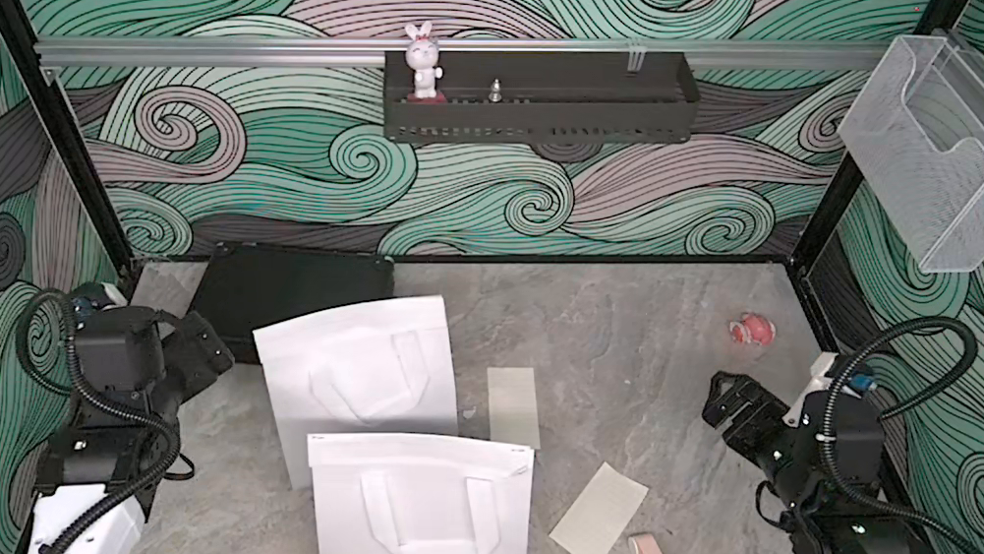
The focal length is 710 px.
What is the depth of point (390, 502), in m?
0.752
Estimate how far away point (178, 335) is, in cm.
68.8
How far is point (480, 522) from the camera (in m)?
0.746
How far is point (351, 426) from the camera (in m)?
0.872
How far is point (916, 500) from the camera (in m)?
0.996
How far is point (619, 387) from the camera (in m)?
1.067
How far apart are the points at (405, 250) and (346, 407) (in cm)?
46.4
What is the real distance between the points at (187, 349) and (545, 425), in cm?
53.3
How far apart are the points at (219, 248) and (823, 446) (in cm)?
91.4
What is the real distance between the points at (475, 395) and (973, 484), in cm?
64.5
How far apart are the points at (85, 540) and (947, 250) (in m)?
0.901
